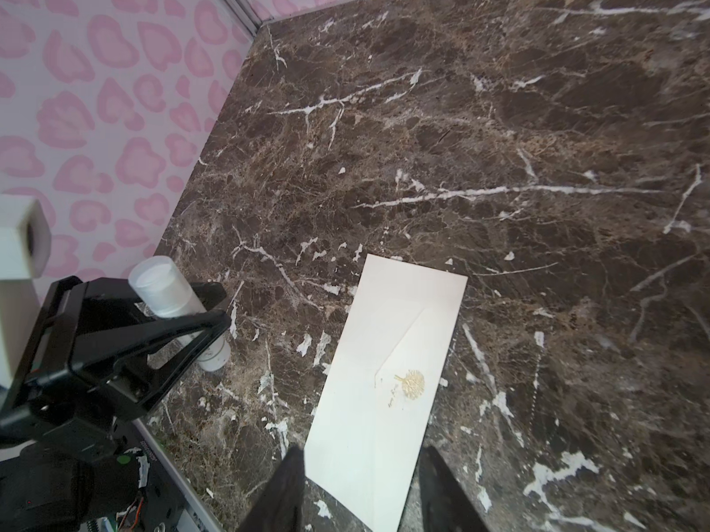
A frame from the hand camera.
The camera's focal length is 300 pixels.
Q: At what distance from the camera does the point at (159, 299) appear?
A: Somewhere near 0.19 meters.
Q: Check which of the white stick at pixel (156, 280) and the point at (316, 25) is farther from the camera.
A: Looks like the point at (316, 25).
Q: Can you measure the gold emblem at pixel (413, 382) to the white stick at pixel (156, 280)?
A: The distance is about 0.21 meters.
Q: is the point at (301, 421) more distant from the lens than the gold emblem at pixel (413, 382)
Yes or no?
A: yes
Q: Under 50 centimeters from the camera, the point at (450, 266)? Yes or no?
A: yes
